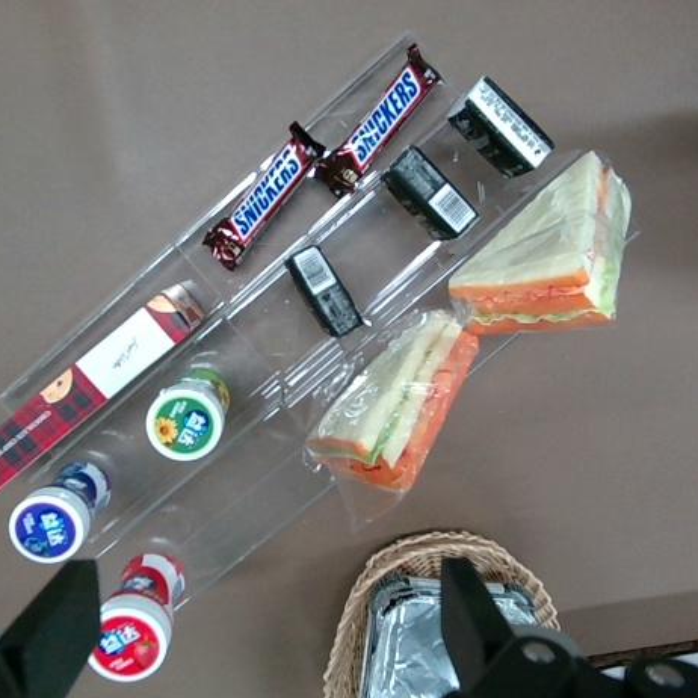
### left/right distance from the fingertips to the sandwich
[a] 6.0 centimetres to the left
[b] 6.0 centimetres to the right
b

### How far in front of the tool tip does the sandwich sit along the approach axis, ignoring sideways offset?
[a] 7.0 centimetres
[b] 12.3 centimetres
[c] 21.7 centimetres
c

